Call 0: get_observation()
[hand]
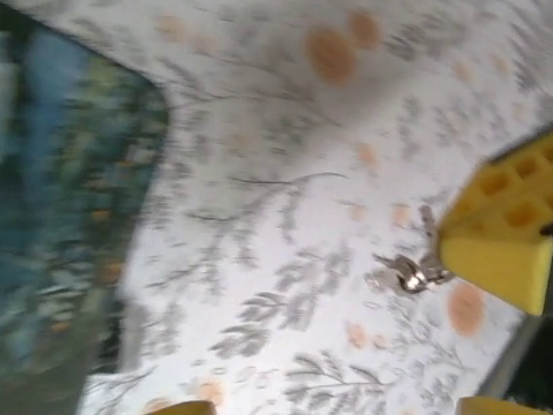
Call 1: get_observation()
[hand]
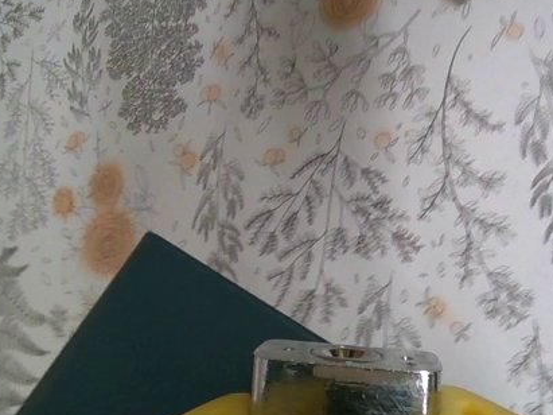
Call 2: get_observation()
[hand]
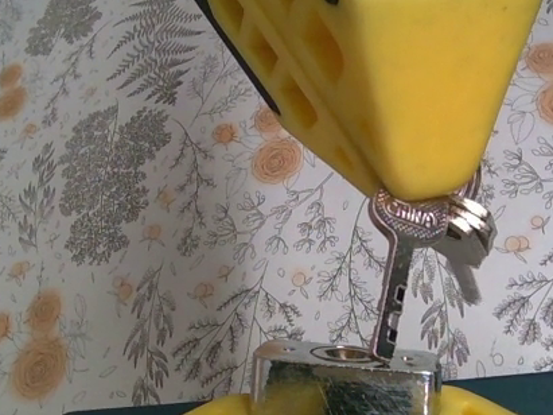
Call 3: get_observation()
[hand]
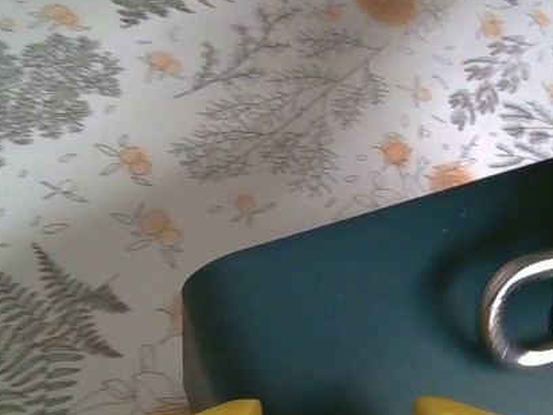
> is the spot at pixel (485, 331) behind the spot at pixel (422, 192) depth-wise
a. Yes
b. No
b
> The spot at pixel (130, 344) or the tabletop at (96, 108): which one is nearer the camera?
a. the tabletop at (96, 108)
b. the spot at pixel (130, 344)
b
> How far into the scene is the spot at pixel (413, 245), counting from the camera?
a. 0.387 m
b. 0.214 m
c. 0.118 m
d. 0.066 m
c
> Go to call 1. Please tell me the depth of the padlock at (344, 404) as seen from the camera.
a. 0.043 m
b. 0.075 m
b
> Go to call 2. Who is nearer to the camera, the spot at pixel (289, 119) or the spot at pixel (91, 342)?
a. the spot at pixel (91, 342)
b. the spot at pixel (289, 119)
b
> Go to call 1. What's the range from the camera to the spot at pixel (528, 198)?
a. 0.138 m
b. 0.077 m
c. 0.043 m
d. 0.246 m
d
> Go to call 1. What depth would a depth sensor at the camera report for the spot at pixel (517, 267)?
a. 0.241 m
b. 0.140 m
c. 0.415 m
a
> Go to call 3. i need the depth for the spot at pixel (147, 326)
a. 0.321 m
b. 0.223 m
b
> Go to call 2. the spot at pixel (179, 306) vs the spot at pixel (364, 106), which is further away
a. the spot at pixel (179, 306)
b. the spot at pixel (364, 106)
a
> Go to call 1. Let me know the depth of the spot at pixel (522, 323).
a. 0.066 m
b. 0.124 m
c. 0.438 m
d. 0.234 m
d
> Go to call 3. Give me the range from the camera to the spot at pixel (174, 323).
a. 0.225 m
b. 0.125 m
a
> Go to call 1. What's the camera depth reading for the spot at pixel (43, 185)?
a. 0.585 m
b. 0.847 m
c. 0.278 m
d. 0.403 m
d
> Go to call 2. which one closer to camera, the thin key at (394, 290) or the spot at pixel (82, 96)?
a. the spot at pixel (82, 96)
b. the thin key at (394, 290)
b
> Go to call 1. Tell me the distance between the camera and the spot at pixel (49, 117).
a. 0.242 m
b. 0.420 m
b
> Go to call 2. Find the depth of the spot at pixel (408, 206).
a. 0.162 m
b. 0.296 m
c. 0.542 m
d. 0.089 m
d
